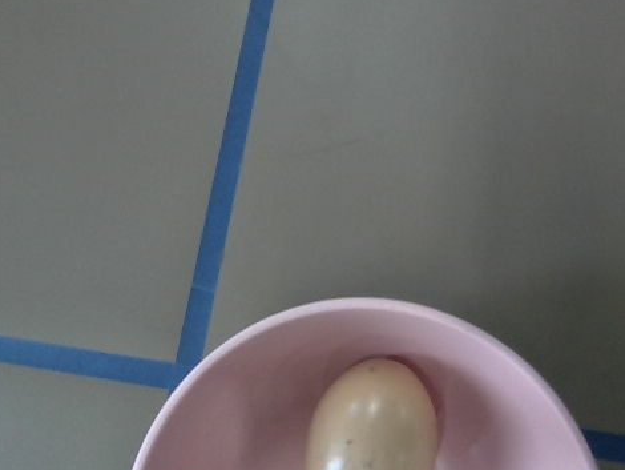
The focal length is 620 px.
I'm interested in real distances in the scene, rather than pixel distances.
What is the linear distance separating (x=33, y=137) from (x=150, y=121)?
5.0 cm

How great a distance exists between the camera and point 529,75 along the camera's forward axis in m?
0.253

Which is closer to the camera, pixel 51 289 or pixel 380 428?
pixel 380 428

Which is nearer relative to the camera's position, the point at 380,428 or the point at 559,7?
the point at 380,428

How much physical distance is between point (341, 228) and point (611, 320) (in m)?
0.109

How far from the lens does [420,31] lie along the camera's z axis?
0.857ft

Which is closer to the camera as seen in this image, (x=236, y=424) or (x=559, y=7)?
(x=236, y=424)

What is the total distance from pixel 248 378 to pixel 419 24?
0.535ft

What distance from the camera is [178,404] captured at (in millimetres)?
181

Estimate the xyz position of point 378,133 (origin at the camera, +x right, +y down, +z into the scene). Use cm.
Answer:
(2.7, -4.1, 25.2)

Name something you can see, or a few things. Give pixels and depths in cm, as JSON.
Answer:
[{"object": "egg", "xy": [371, 449], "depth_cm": 18.9}]

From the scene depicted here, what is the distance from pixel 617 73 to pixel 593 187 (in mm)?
50

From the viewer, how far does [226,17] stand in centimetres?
26.9

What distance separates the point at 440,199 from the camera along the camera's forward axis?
24.4cm

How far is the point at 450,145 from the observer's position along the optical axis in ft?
0.817

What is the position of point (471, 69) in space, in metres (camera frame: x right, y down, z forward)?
(0.066, -0.068, 0.256)

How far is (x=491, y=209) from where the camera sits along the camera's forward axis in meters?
0.241

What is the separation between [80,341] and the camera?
0.242 m
